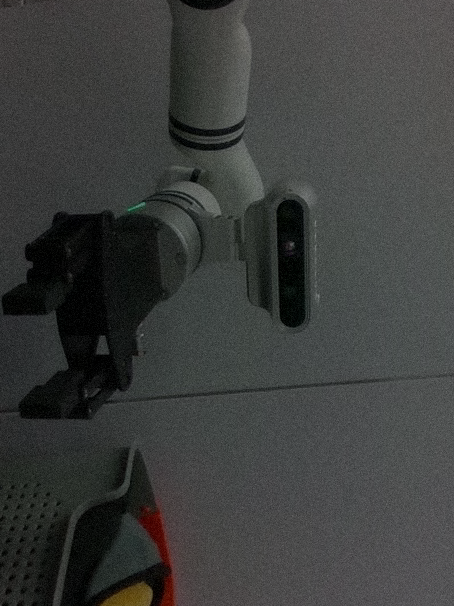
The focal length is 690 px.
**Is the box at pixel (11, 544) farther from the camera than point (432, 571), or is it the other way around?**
point (432, 571)

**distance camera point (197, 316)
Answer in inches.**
26.9in

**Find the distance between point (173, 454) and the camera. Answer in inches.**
27.4in

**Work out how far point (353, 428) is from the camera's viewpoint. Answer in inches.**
26.8in

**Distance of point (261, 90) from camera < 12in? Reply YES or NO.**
NO

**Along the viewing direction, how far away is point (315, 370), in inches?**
26.7in

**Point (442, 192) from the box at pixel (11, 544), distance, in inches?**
18.7in

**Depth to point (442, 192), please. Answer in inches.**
25.7in

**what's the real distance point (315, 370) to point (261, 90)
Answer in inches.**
10.8in

